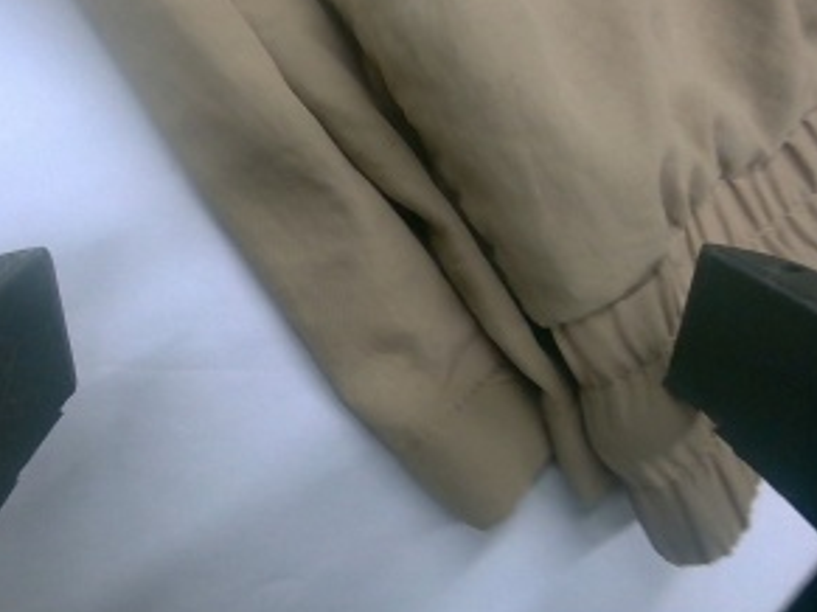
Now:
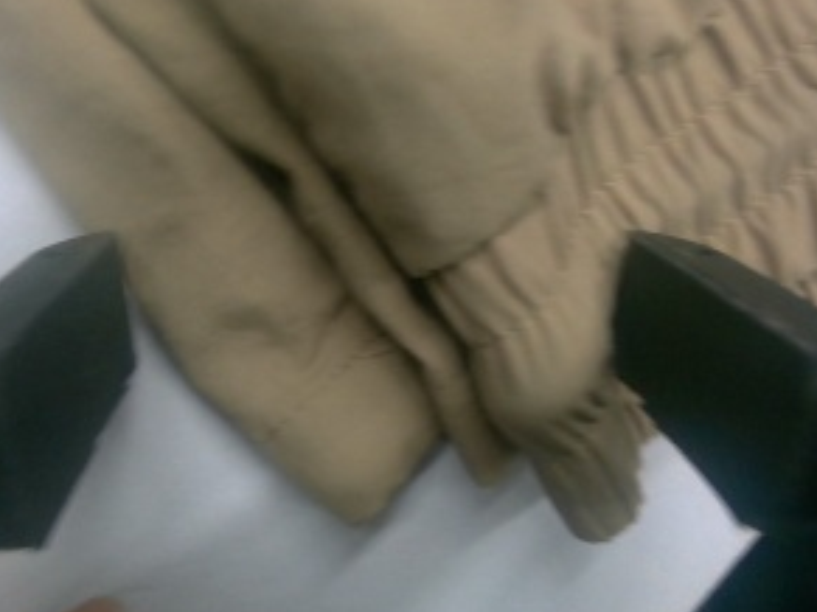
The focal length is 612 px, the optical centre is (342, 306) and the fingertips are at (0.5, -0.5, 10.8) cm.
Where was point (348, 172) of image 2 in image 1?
[497, 238]
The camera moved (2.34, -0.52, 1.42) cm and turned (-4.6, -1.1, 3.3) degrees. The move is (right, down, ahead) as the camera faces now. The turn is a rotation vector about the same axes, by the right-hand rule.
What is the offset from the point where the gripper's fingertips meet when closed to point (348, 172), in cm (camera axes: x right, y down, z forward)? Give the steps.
In image 1: (497, 238)
Lens distortion: small
With the camera's turn undone = (497, 238) rotated by (4.6, 1.1, -3.3) degrees = (506, 178)
Shift in x = 506 − 348 = 158 px
Pixels from centre = 506 − 342 = 164 px
Depth = (focal length × move right − pixels from centre × move ahead) / shift = (612 × 2.34 − 164 × 1.42) / 158 = (1432.08 − 232.88) / 158 = 1199.2 / 158 = 7.6 cm
Right of the camera = (x − centre x) × depth / focal length = (348 − 342) × 7.6 / 612 = 0.1 cm
Down from the camera = (y − centre y) × depth / focal length = (172 − 306) × 7.6 / 612 = -1.7 cm
Offset = (right, down, depth) − fingertips = (0.1, -1.7, 7.6) − (0.5, -0.5, 10.8) = (-0.4, -1.2, -3.2) cm
Would closing now pinch that exact spot? no
